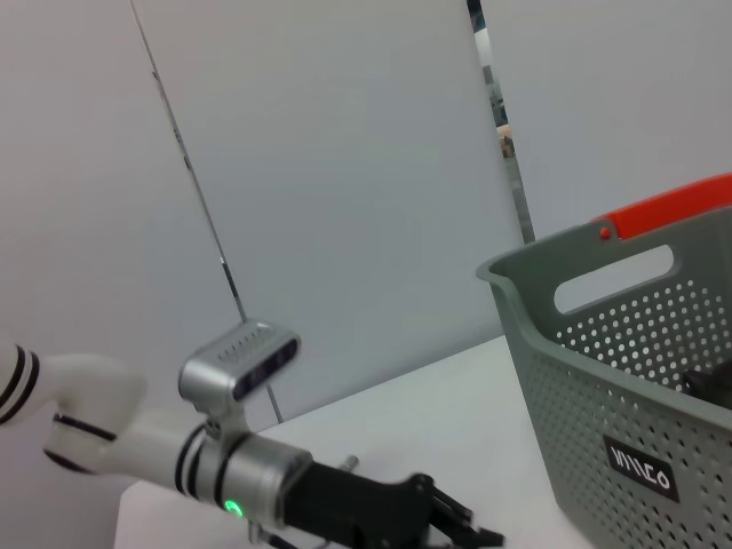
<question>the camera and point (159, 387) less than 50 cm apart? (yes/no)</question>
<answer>no</answer>
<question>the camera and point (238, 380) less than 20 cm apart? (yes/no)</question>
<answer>no</answer>
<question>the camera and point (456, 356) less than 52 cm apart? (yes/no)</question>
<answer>no</answer>
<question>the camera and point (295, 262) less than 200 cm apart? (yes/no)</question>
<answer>yes</answer>
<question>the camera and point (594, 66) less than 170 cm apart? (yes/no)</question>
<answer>yes</answer>
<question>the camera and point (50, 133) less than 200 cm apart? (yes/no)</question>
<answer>yes</answer>
